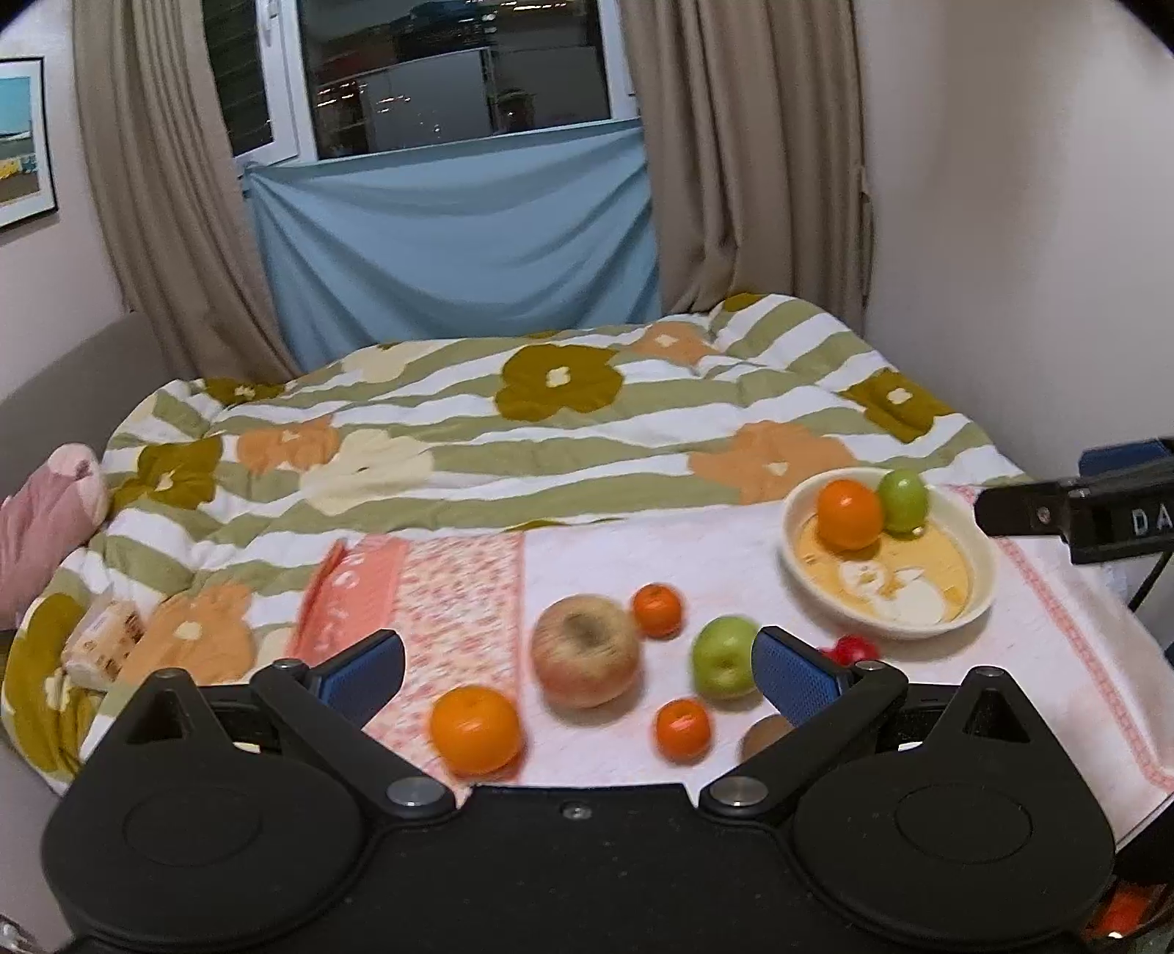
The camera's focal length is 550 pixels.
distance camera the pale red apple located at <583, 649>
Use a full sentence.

In this image, the depth of the pale red apple located at <583, 649> is roughly 316 mm.

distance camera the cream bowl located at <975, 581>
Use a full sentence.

In this image, the depth of the cream bowl located at <975, 581> is roughly 364 mm.

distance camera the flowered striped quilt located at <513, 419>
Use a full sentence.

In this image, the depth of the flowered striped quilt located at <513, 419> is roughly 1021 mm.

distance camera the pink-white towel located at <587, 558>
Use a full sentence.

In this image, the depth of the pink-white towel located at <587, 558> is roughly 461 mm.

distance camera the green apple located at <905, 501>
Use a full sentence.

In this image, the depth of the green apple located at <905, 501> is roughly 410 mm.

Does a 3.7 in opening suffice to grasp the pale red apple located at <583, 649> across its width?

yes

